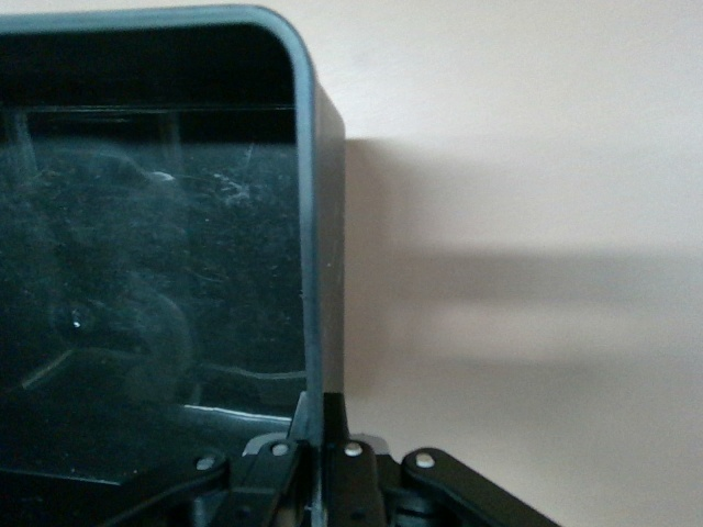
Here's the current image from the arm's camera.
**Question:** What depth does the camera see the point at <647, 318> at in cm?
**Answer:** 23.7 cm.

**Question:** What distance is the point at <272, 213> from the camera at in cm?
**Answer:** 21.8 cm.

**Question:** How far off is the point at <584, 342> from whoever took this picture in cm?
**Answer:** 24.5 cm.

